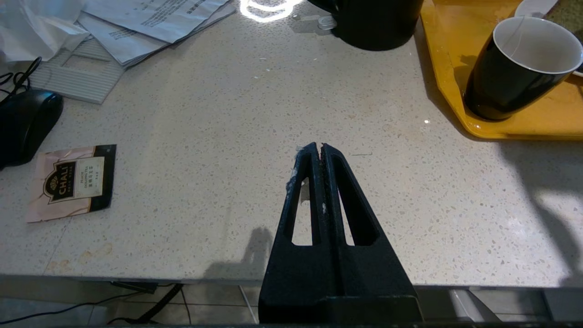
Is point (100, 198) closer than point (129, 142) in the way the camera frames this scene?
Yes

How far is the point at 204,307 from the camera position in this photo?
3.367ft

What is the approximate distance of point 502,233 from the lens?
1.049ft

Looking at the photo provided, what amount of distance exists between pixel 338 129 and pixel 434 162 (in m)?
0.124

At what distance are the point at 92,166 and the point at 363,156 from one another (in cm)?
33.1

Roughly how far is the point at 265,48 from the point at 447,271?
38.6 centimetres

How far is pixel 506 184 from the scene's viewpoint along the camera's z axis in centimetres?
34.7

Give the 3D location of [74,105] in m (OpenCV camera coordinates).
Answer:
(-0.302, -0.085, 0.405)

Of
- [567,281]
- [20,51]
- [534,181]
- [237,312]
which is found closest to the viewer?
[567,281]

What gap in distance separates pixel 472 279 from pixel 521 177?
14.6 cm

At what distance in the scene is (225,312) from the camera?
101.9 centimetres

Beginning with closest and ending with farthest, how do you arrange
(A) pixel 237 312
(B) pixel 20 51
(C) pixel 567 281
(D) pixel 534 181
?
(C) pixel 567 281 → (D) pixel 534 181 → (B) pixel 20 51 → (A) pixel 237 312

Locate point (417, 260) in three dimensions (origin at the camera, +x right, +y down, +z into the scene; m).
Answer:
(0.129, 0.098, 0.307)

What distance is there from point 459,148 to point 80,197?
1.511 ft

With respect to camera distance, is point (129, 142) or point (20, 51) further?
point (20, 51)

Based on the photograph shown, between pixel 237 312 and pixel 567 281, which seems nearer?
pixel 567 281

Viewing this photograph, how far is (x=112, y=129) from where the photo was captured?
15.16 inches

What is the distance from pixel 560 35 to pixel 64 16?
0.685m

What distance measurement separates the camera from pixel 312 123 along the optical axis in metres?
0.389

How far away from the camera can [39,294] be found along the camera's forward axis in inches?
27.82

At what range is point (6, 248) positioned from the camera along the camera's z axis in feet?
1.028

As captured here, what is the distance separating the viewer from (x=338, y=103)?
0.405 m

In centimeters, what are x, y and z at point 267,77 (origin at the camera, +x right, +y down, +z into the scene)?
(-3.8, -12.8, 42.8)
